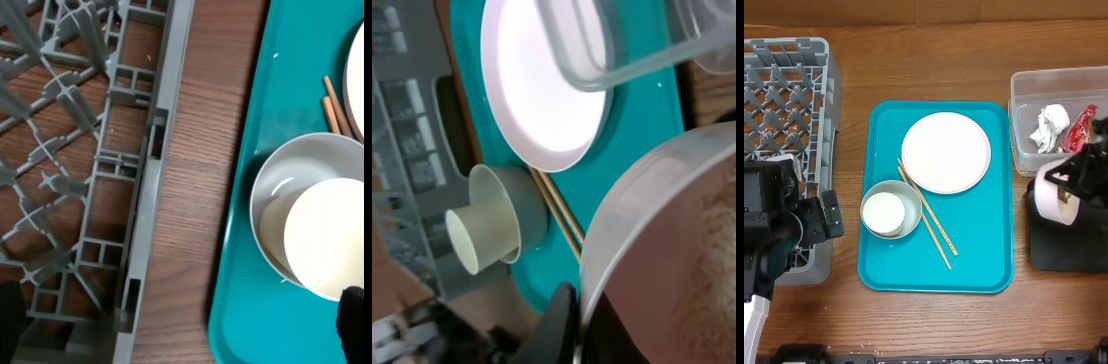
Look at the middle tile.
distance from camera to the dish at x=663, y=232 = 11.6 cm.
true distance the dish at x=663, y=232 to point x=483, y=297 = 60.0 cm.
point x=689, y=286-to-point x=607, y=51 depth gap = 10.7 cm.
Distance (point x=592, y=334, point x=650, y=299) = 6.3 cm.
point x=428, y=105 distance from viewpoint = 47.3 cm.
camera range gap point x=562, y=30 over point x=592, y=334 = 20.7 cm.
farther target (point x=483, y=297, point x=650, y=299) = Point x=483, y=297.
